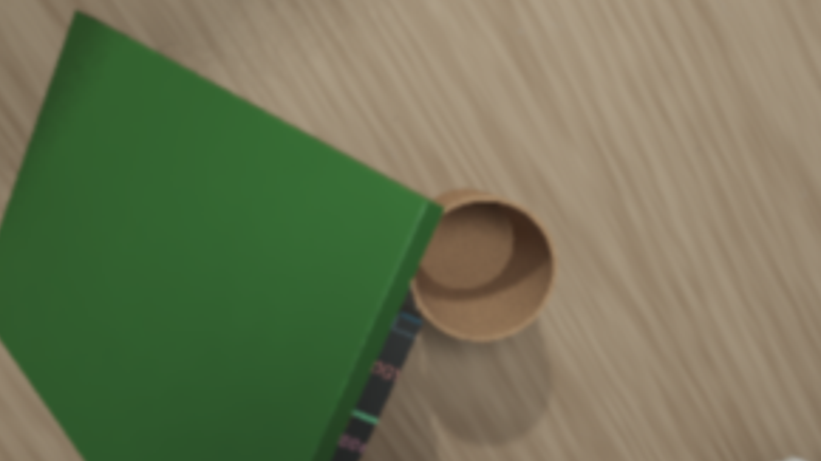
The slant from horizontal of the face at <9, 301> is 47 deg.
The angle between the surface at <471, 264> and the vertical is 90 deg.
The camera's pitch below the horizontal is 78 deg.
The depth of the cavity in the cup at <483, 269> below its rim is 5 centimetres.
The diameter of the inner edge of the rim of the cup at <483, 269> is 5 centimetres.
